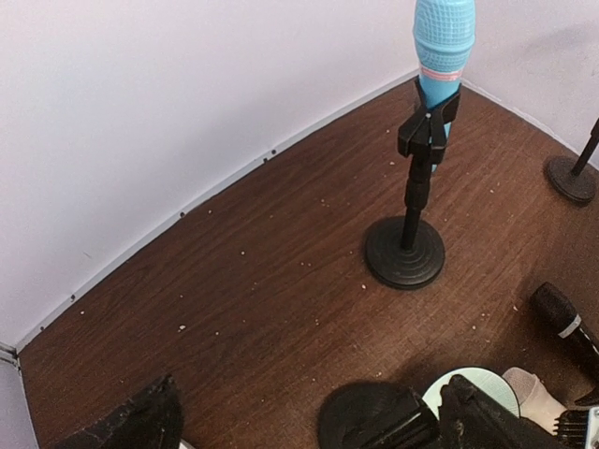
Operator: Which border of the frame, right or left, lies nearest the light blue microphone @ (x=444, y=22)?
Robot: right
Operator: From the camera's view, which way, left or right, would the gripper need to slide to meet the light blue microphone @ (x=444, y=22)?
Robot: right
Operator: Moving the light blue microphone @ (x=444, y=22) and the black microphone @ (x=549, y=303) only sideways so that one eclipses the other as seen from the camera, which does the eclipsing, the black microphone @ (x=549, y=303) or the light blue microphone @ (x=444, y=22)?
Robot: the light blue microphone
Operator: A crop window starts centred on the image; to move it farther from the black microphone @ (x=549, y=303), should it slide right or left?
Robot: left
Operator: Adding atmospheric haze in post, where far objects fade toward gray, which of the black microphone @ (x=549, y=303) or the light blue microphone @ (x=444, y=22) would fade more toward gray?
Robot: the black microphone
